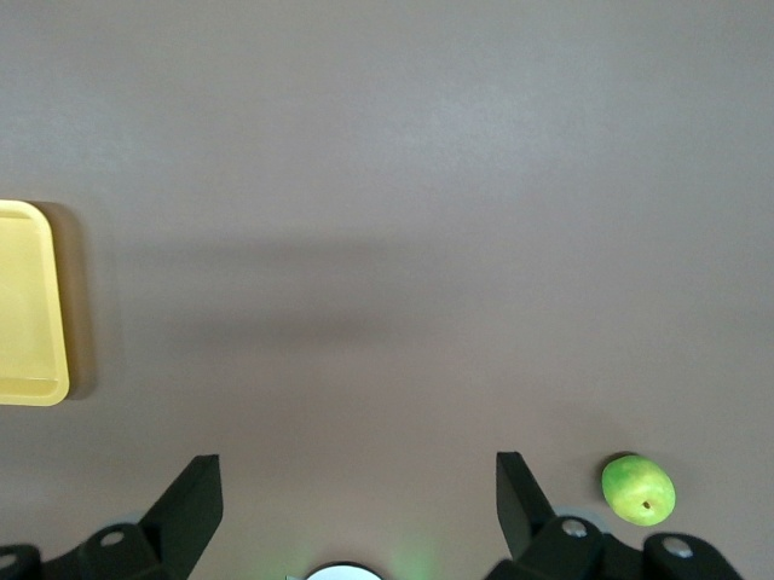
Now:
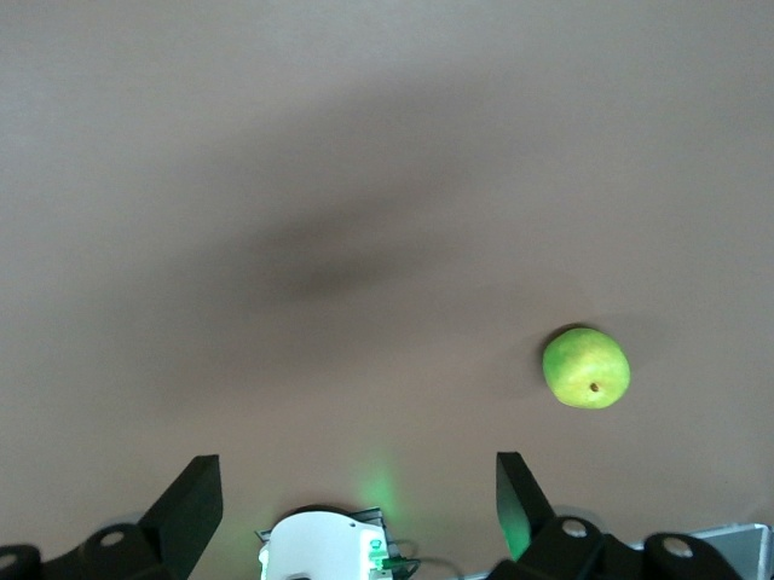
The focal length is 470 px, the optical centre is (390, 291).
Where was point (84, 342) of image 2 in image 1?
[244, 349]
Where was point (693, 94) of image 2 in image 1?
[751, 310]
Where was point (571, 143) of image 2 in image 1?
[667, 316]
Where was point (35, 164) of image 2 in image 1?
[298, 210]
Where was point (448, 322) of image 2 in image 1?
[538, 421]
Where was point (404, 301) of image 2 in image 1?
[513, 394]
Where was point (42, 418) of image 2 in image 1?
[163, 404]
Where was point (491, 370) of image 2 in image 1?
[556, 473]
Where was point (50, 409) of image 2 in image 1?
[175, 398]
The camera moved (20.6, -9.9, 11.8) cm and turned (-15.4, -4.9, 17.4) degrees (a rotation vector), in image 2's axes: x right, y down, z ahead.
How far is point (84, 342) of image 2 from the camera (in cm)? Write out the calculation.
Match in image 1: (244, 349)
Lens distortion: small
Corrected for the turn = (244, 349) rotated by (15.4, 4.9, -17.4) degrees = (292, 258)
Parallax in x = 292 - 84 = 208 px
Pixels from centre = 292 - 390 = -98 px
Depth = (focal length · move right - pixels from centre · move ahead) / parallax = (470 · 20.6 - (-98) · 11.8) / 208 = (9682 - (-1156.4)) / 208 = 10838.4 / 208 = 52.1 cm
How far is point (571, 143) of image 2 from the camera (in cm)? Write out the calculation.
Match in image 1: (667, 316)
Lens distortion: small
Corrected for the turn = (667, 316) rotated by (15.4, 4.9, -17.4) degrees = (713, 86)
Parallax in x = 713 - 571 = 142 px
Pixels from centre = 713 - 390 = 323 px
Depth = (focal length · move right - pixels from centre · move ahead) / parallax = (470 · 20.6 - 323 · 11.8) / 142 = (9682 - 3811.4) / 142 = 5870.6 / 142 = 41.3 cm
